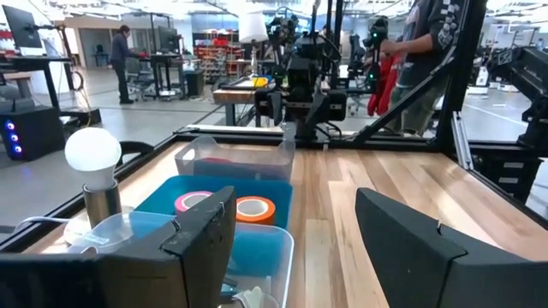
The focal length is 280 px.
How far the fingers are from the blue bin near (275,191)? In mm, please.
298 millimetres
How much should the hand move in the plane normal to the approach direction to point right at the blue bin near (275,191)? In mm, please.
left 12 millimetres / down 131 millimetres
